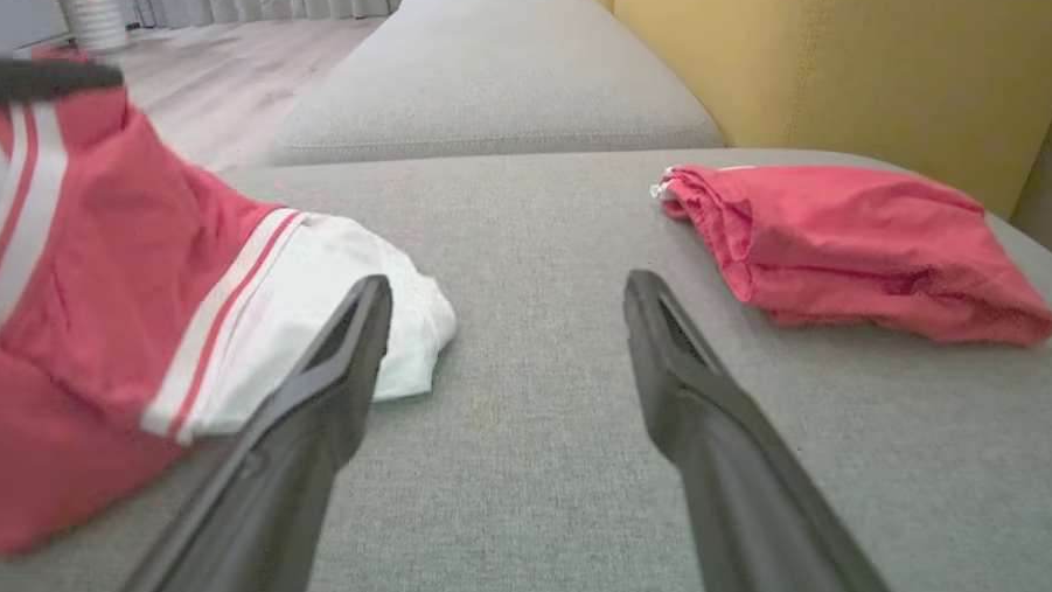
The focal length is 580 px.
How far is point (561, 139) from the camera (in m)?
0.64
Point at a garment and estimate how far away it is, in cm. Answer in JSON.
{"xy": [64, 311], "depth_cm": 19.6}
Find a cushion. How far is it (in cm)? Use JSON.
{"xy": [501, 71], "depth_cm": 76.1}
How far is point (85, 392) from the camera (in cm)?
19.1
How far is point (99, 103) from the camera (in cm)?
23.7
